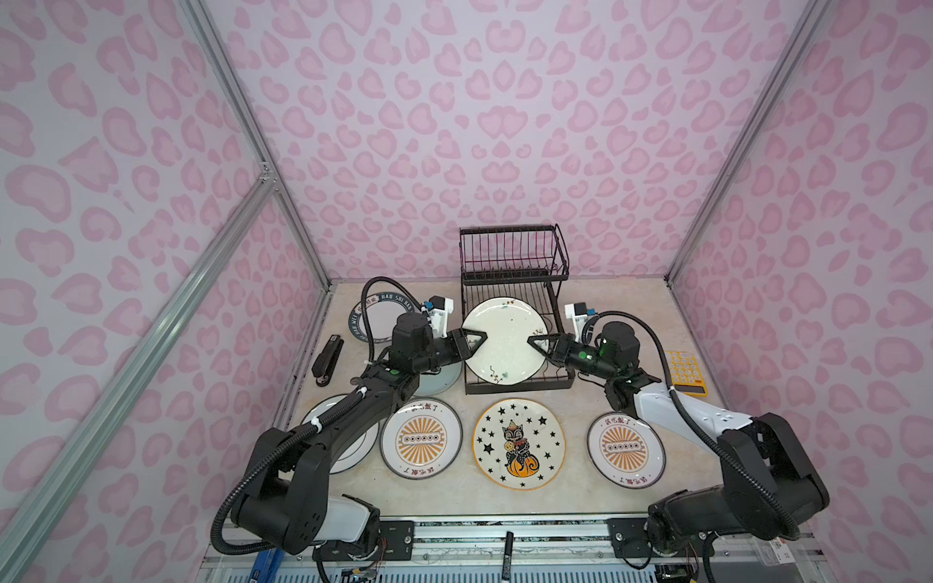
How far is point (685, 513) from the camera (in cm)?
60.2
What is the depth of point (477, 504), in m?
0.80
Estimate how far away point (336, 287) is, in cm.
122.6
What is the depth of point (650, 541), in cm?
72.6
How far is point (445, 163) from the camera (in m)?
0.97
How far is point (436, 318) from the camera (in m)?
0.77
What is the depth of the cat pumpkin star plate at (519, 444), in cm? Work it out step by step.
Opposite edges: (473, 444), (565, 444)
True span ≈ 22.0 cm
Apparent span = 565 - 473 = 92 px
Focal length ≈ 360 px
Depth = focal length * true span / apparent span = 360 * 22.0 / 92 = 86.1 cm
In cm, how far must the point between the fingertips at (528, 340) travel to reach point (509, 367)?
7.7
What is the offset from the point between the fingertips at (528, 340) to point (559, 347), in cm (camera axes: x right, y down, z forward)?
5.7, 1.1, -5.3
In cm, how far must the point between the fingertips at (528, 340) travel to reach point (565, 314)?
10.1
